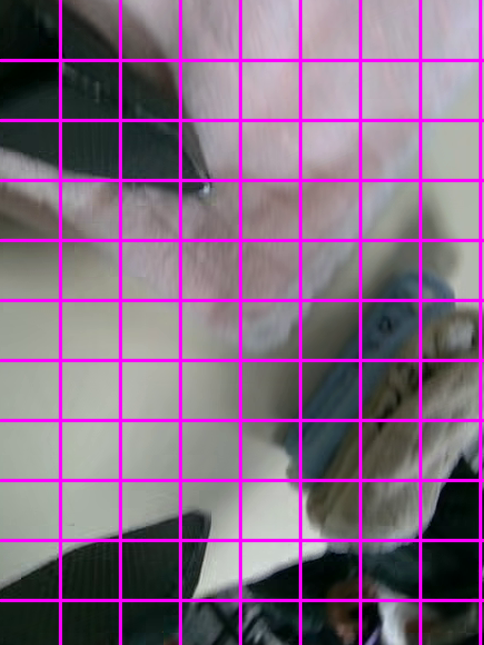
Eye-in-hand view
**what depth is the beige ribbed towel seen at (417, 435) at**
Approx. 238mm

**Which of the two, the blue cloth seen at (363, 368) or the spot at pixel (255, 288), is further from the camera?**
The blue cloth seen at (363, 368)

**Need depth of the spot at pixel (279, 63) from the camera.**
Approx. 85mm

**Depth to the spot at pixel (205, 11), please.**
Approx. 71mm

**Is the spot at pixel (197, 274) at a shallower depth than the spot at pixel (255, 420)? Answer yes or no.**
Yes

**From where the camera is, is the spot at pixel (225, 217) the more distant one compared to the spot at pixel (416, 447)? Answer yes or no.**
No

